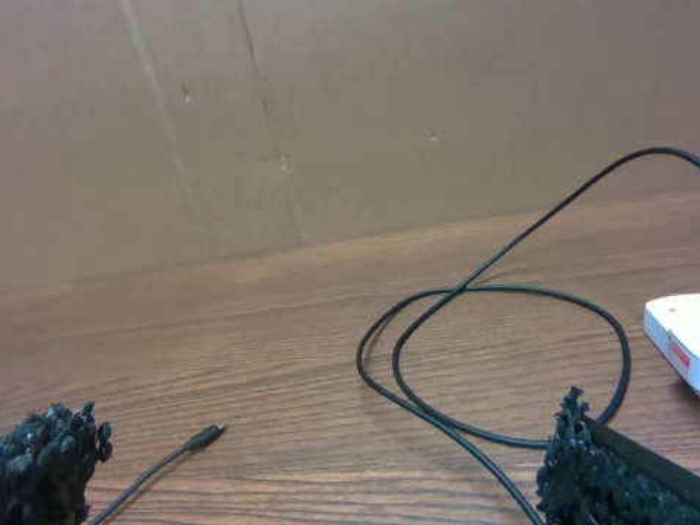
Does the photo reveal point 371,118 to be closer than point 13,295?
Yes

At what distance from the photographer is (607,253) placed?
1.589 ft

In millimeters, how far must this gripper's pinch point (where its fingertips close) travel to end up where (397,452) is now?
244

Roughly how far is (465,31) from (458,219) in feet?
0.731

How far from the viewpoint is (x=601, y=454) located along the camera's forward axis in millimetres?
80

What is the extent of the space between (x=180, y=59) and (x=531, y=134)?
0.436m

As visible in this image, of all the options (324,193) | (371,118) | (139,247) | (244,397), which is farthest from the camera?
(139,247)

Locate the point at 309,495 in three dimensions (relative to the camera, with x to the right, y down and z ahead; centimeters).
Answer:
(-2.6, 14.9, 30.1)

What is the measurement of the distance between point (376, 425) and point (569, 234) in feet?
1.082

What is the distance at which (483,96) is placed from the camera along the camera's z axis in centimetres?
55.8

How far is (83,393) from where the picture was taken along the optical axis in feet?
1.469

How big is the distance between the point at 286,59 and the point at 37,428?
55.5 centimetres

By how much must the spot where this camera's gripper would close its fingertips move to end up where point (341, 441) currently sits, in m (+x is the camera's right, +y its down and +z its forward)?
(-0.001, 0.092, 0.240)

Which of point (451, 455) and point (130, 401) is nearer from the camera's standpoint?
point (451, 455)

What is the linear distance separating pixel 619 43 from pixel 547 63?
7.3cm

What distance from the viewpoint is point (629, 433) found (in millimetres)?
296

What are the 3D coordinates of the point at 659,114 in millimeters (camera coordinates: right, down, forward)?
(349, -167, 549)

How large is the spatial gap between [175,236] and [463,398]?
0.490 metres

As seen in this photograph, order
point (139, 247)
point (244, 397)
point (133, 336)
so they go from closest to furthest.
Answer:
point (244, 397)
point (133, 336)
point (139, 247)

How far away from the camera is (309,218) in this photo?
0.645 meters

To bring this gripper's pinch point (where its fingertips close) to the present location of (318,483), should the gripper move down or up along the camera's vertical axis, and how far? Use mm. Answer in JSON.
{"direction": "down", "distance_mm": 109}

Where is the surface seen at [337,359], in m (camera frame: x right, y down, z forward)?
(-0.011, 0.085, 0.417)

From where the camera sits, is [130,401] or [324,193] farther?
[324,193]

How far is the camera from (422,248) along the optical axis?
57.9cm

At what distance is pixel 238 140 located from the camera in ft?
1.998

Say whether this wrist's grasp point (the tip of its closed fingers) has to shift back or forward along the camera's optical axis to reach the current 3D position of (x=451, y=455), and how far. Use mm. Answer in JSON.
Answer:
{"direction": "forward", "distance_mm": 212}

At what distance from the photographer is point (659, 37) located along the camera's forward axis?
51.6cm
